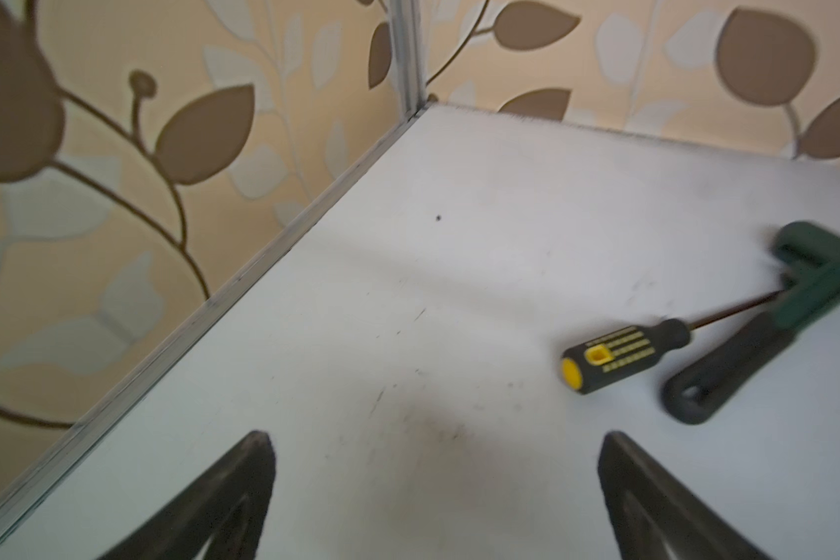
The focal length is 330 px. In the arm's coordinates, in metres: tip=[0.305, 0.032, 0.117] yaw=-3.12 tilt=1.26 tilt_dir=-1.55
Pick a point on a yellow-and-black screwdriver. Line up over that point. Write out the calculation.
Yellow-and-black screwdriver: at (623, 359)
Going straight down, the gripper lands at: (437, 531)
Error right in the image ≈ 0.113 m
Error up in the image ≈ 0.071 m
Image right, in the arm's axes = (cos(yaw), sin(yaw)) = (cos(-3.12), sin(-3.12)) = (-1.000, -0.022)
Image up, in the arm's axes = (-sin(yaw), cos(yaw)) = (0.022, -1.000)
Move = error right × image right + error up × image up = 0.113 × (-1.000, -0.022) + 0.071 × (0.022, -1.000) = (-0.111, -0.073) m
New position = tip + move = (0.305, 0.032) + (-0.111, -0.073) = (0.194, -0.041) m
Distance to move = √((-0.111)² + (-0.073)²) = 0.133 m
Lined up before moving (within 0.02 m)? 0.133 ≥ 0.02, so no
